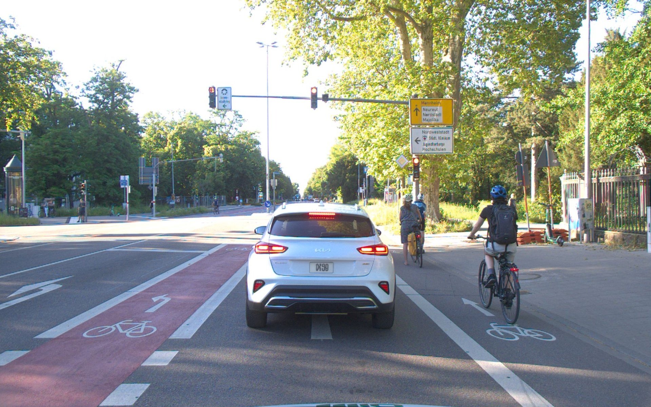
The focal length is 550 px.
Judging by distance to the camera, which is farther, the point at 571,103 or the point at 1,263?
the point at 571,103

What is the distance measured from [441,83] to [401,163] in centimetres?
570

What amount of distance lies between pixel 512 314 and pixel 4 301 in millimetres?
7404

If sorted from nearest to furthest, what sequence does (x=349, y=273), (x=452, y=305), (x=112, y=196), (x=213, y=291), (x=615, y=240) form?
(x=349, y=273) → (x=452, y=305) → (x=213, y=291) → (x=615, y=240) → (x=112, y=196)

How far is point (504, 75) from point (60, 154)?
51.3 metres

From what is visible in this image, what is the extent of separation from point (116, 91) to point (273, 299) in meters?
61.7

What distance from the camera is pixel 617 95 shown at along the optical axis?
638 inches

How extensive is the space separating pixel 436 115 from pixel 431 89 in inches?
152

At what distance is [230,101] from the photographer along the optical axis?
22.6 m

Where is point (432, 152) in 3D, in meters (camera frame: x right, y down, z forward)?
(4.16, -1.85, 22.36)

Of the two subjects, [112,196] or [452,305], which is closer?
[452,305]

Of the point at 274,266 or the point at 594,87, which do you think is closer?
the point at 274,266

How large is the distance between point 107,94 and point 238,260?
5515 cm

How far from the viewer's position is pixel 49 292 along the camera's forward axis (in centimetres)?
910

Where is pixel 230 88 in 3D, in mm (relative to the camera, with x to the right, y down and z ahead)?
(-4125, -4385, 22556)

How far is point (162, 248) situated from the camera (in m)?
17.1

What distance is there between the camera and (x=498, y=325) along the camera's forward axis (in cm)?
701

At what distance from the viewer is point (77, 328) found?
260 inches

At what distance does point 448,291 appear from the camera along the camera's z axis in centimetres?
967

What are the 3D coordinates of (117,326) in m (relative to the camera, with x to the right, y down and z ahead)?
(-2.61, 1.47, 6.69)

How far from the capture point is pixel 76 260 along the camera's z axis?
13.7 metres

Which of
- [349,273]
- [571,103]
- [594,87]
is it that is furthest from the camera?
[571,103]

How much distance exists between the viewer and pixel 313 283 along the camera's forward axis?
603 cm
